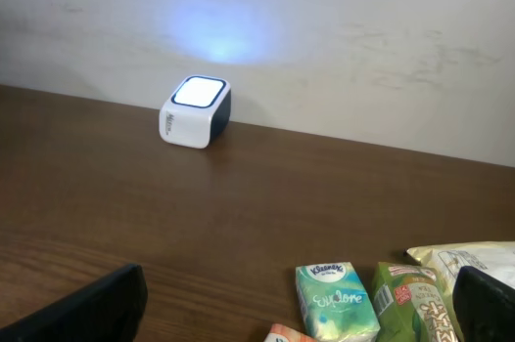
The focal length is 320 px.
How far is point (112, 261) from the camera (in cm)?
30.9
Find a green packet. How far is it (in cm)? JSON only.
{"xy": [409, 306], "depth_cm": 24.0}
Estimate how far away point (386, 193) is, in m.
0.475
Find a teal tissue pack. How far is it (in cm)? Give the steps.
Location: (335, 303)
Edge pixels: (301, 309), (369, 298)
Apparent span = sqrt((369 - 301)**2 + (309 - 298)**2) = 69 px
Actual span ~ 5.8 cm
Depth = focal length * actual span / apparent span = 320 * 5.8 / 69 = 26.9 cm
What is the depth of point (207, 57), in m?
0.603
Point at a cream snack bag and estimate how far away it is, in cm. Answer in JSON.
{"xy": [509, 260], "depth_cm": 29.7}
